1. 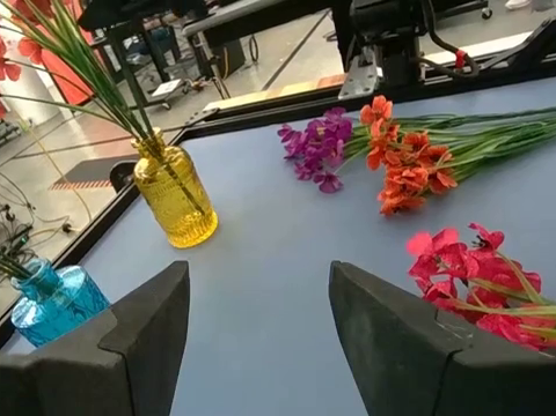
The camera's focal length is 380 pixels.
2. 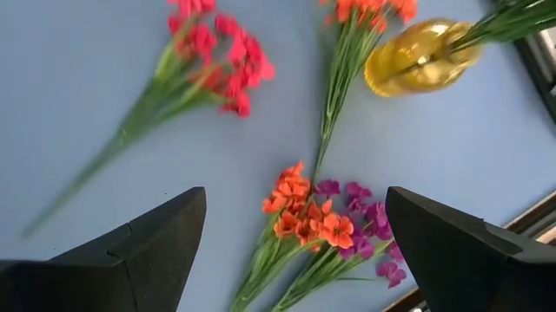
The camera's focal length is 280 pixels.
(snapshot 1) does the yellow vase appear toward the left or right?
left
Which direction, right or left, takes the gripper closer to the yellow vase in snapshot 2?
right
